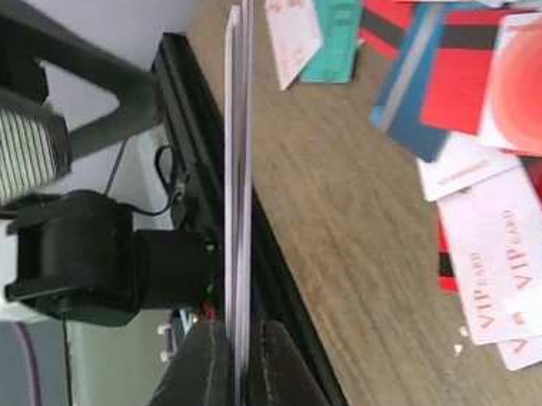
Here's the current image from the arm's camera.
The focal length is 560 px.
depth of pixel (150, 23):
61.8 centimetres.
depth of pixel (342, 89):
33.7 centimetres.
depth of pixel (459, 26):
25.3 centimetres.
depth of pixel (402, 228):
29.0 centimetres.
depth of pixel (7, 385):
311.5 centimetres.
depth of pixel (359, 2):
32.2 centimetres.
